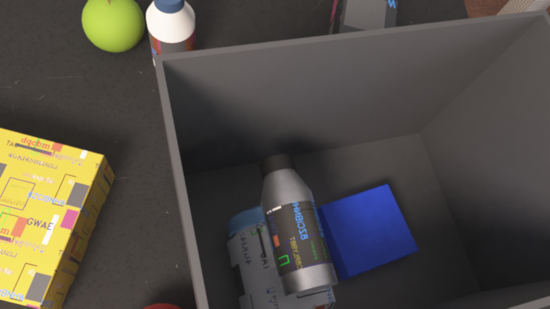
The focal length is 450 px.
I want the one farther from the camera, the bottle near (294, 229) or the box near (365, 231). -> box
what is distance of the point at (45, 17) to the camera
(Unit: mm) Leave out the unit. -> 531
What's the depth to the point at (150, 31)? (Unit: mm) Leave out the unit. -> 464
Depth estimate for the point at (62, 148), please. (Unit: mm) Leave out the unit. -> 413
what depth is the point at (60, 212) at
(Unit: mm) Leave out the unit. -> 391
